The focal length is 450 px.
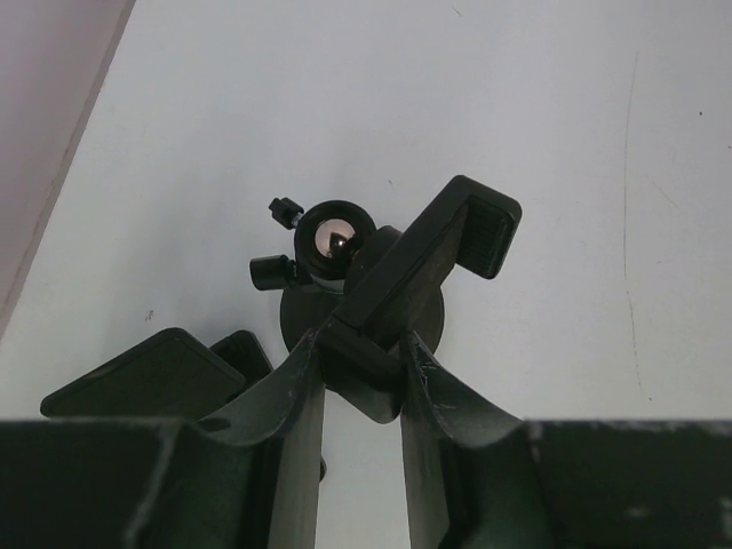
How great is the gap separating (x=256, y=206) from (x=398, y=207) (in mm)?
107

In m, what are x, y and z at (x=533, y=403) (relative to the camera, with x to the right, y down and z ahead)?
(0.108, 0.083, 0.295)

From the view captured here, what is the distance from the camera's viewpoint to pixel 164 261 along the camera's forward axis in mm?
332

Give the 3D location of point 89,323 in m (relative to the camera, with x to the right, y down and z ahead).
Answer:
(-0.205, 0.033, 0.324)

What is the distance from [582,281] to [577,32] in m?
0.208

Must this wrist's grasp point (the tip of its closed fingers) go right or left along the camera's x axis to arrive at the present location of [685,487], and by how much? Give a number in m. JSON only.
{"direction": "right", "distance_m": 0.024}

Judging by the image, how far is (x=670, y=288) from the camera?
0.307 meters

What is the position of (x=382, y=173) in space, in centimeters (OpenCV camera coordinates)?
(1.0, -8.0, 33.9)

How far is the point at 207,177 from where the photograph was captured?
1.137ft

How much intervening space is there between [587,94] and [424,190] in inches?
5.93

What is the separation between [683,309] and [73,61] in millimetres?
535

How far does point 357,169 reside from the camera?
341 mm

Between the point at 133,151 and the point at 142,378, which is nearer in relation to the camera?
the point at 142,378

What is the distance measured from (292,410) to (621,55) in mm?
398

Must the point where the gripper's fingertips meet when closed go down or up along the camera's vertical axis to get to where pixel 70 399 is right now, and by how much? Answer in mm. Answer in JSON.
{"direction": "down", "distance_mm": 34}

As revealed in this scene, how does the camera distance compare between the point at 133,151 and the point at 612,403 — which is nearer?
the point at 612,403

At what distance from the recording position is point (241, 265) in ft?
1.077

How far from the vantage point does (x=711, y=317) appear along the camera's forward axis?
301mm

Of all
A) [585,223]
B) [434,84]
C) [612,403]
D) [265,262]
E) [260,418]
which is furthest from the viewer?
[434,84]

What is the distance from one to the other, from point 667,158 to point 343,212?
30.3cm

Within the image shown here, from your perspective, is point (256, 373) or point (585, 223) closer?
point (256, 373)

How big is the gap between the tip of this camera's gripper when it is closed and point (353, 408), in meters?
0.166

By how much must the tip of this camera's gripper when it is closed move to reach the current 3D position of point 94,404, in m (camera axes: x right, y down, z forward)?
(-0.118, 0.037, 0.043)

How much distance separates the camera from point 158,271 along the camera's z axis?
331mm

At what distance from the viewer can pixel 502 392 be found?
29.8 cm

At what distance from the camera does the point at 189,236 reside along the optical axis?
336 millimetres

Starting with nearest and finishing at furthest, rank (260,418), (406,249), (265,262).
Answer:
(260,418) → (406,249) → (265,262)
